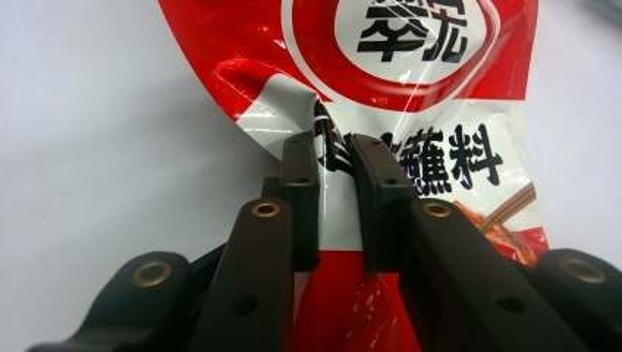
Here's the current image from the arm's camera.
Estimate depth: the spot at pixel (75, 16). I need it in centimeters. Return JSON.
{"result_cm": 13.2}
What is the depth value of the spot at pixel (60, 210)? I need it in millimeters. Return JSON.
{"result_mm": 112}
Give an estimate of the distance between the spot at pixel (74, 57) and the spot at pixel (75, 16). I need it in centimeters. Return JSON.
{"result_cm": 2.0}
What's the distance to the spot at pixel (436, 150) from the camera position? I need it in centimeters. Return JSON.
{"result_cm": 11.5}
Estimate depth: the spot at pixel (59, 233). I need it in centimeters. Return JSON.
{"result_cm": 11.0}
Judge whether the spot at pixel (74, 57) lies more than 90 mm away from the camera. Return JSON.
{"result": true}
